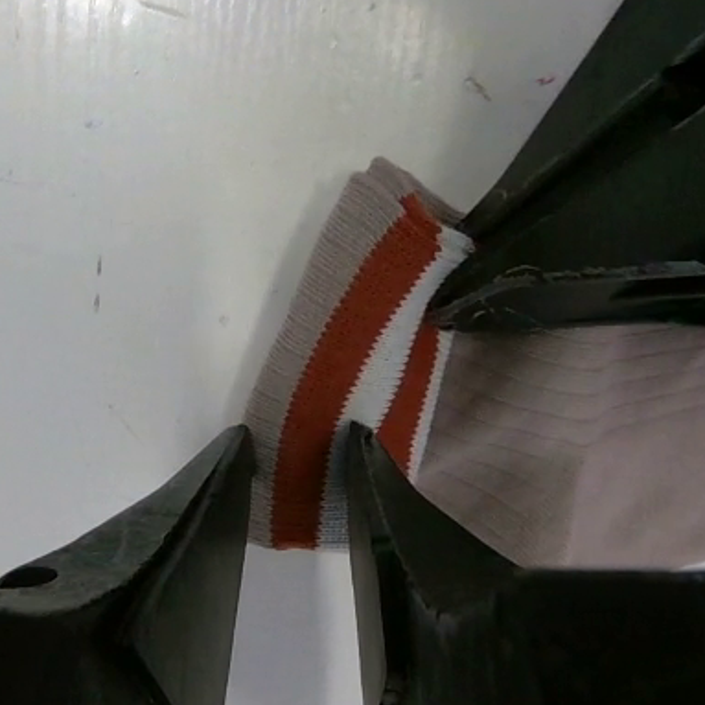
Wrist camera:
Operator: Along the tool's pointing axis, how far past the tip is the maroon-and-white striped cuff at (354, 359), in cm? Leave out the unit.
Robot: 1.4
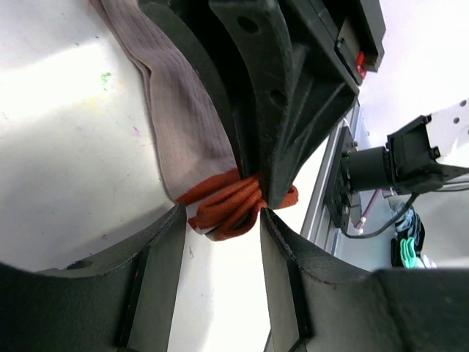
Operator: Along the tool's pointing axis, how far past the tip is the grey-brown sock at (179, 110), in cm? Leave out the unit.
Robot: 6.7
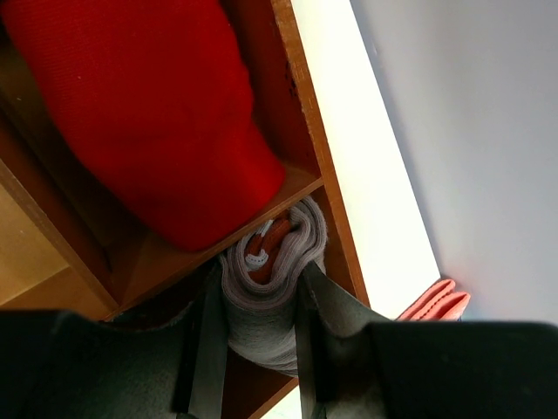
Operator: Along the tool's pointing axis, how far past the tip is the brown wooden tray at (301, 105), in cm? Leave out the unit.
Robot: 1.9
